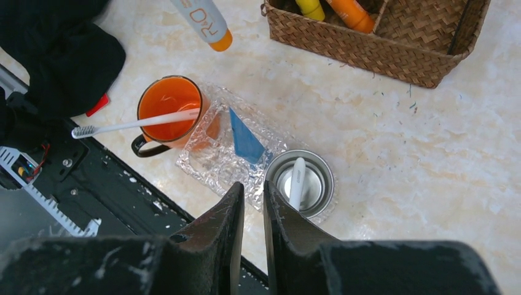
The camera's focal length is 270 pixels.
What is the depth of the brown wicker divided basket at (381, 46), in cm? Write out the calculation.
Physical span ≈ 23.7 cm
Edges: (287, 44), (475, 44)
Apparent span = 475 - 287 = 188 px
Distance from the camera = focal length · physical span / apparent span = 270 · 23.7 / 188 = 34.0 cm
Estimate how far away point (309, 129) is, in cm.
39.1
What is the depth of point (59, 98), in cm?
44.2
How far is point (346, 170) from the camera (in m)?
0.373
